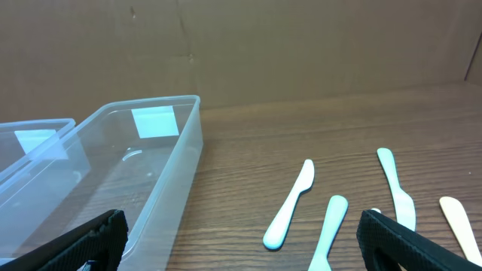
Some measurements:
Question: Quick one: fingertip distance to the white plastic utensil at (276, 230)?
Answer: 21 centimetres

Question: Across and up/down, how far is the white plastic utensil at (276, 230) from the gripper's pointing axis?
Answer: 4 centimetres right, 15 centimetres down

